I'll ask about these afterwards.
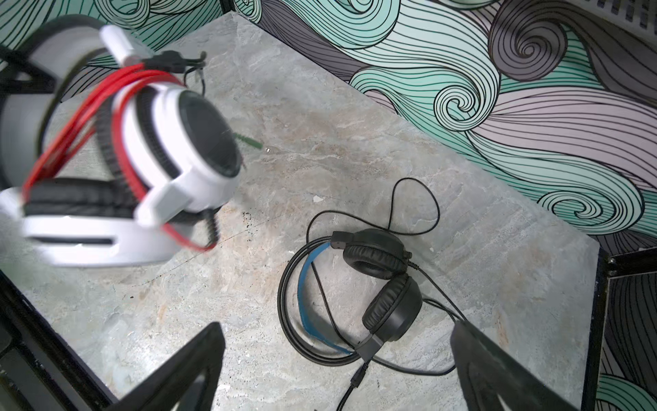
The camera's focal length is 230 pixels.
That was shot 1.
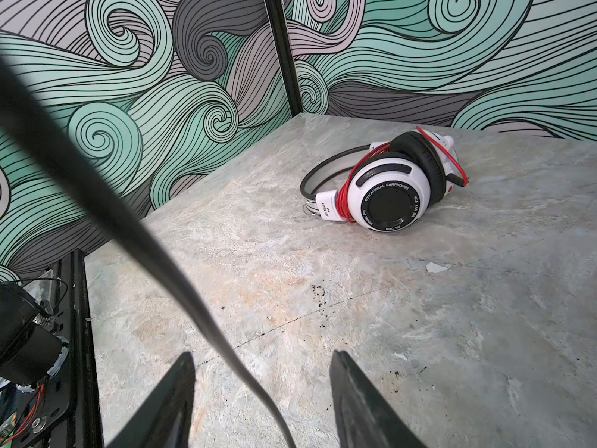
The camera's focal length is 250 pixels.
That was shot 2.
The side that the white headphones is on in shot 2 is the right.
